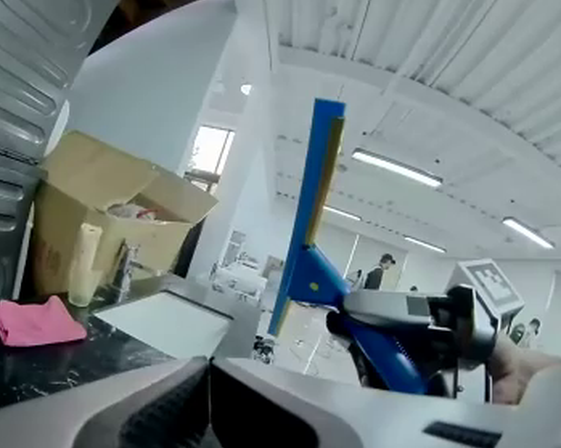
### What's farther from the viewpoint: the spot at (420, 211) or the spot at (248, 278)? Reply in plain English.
My answer is the spot at (420, 211).

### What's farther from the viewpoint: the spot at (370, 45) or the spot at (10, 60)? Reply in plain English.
My answer is the spot at (370, 45).

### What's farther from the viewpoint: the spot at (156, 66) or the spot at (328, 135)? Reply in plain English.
My answer is the spot at (156, 66).

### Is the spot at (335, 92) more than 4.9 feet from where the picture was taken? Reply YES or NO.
YES.

